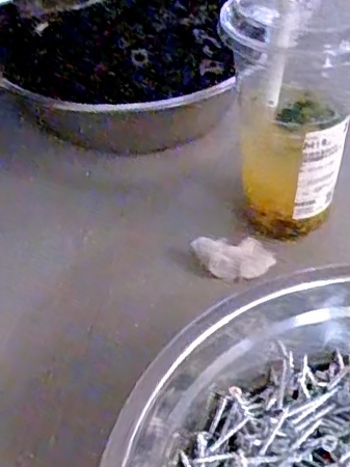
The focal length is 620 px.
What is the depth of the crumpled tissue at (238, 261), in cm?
43.0
